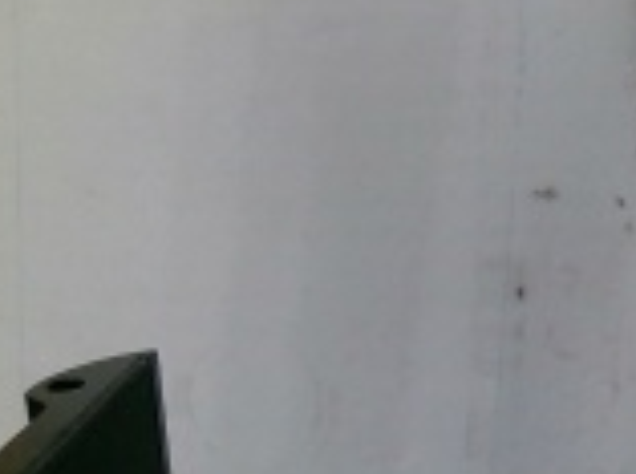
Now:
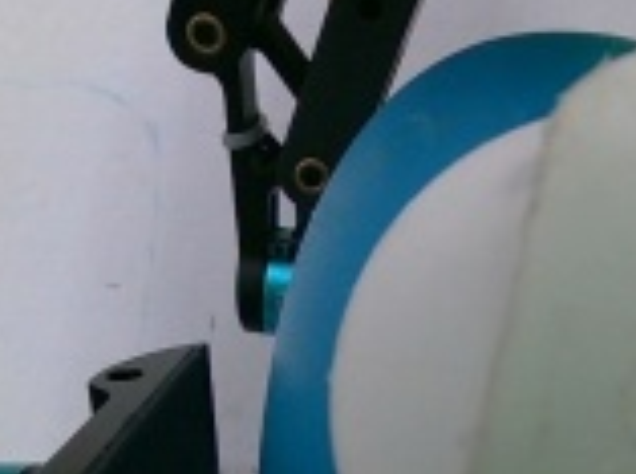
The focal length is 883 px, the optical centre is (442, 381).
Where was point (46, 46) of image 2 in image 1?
out of view
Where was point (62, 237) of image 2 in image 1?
out of view
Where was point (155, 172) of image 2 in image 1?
out of view
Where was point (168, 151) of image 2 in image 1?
out of view
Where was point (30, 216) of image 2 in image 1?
out of view
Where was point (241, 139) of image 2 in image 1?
out of view
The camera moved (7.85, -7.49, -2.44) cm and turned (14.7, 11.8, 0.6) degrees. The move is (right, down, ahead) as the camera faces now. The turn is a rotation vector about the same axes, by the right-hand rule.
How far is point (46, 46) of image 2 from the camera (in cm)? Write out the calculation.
Same point in image 1: out of view, so can't triangulate
Estimated depth ~ 33.1 cm
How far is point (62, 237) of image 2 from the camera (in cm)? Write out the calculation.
Same point in image 1: out of view, so can't triangulate
Estimated depth ~ 32.3 cm
